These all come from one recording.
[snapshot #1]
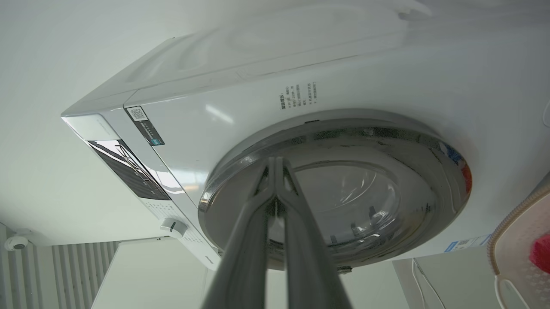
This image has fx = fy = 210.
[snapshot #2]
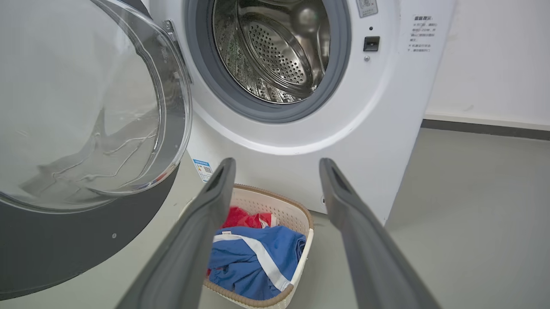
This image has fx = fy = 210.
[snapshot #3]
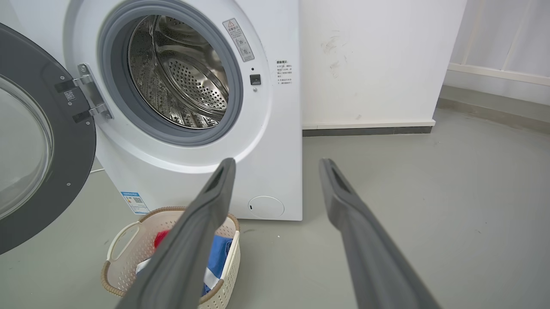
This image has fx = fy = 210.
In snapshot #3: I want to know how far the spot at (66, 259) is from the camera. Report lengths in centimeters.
66.9 centimeters
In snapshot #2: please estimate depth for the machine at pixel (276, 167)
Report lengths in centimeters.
56.8 centimeters
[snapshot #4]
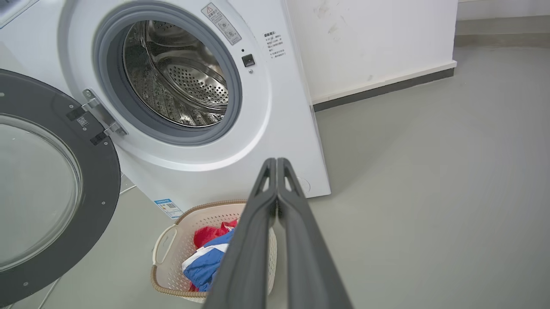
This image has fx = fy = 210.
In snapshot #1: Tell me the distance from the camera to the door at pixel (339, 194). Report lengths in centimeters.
45.9 centimeters
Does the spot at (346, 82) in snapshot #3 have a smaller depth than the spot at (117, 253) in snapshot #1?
yes
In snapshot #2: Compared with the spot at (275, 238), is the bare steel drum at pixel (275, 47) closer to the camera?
no
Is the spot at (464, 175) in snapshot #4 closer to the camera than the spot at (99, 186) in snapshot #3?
yes
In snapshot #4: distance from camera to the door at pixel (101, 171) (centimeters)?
52.2 centimeters
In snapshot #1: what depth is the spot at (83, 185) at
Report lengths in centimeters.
125.9 centimeters
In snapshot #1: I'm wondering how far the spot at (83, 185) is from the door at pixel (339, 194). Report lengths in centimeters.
152.5 centimeters
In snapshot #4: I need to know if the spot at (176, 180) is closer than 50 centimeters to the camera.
no
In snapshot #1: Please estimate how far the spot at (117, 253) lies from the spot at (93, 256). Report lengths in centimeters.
35.0 centimeters
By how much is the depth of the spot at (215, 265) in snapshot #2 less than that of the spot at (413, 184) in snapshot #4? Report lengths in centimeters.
14.2 centimeters
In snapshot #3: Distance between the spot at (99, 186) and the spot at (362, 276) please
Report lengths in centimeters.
125.6 centimeters
